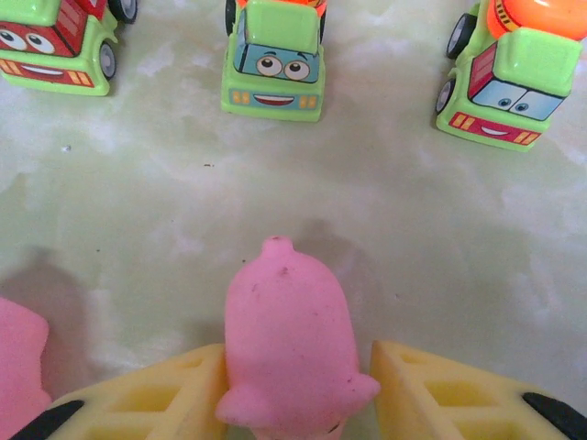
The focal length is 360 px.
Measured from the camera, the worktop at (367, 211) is 11 centimetres away.
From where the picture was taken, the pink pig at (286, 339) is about 7 centimetres away.
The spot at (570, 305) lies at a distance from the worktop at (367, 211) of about 7 centimetres.
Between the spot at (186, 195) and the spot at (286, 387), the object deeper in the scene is the spot at (186, 195).
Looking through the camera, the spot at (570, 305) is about 10 centimetres away.
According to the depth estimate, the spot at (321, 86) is 10 centimetres from the camera.
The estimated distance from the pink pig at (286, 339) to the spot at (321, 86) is 7 centimetres.
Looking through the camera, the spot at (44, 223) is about 10 centimetres away.
